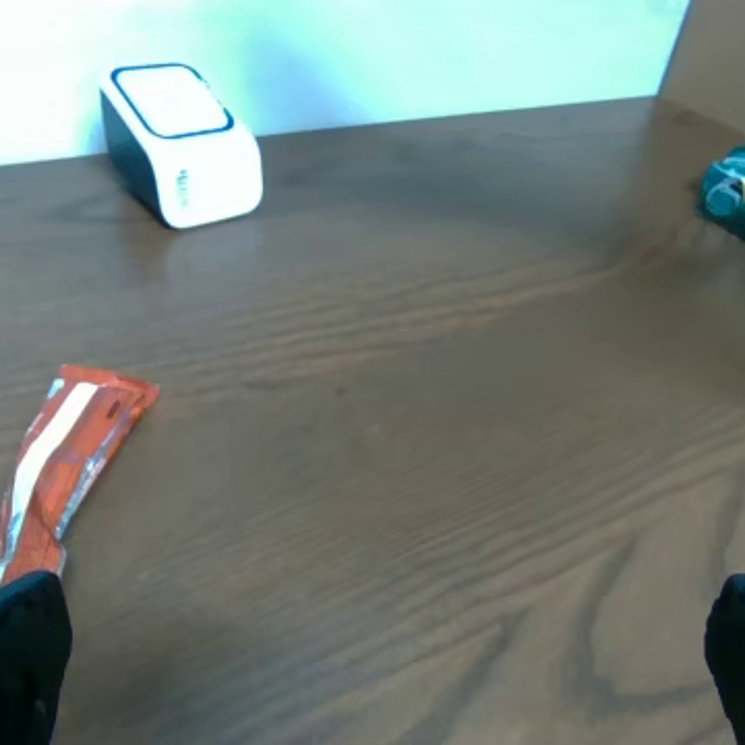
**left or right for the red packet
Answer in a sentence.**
I'm going with left.

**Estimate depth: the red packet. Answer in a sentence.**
Its depth is about 0.356 meters.

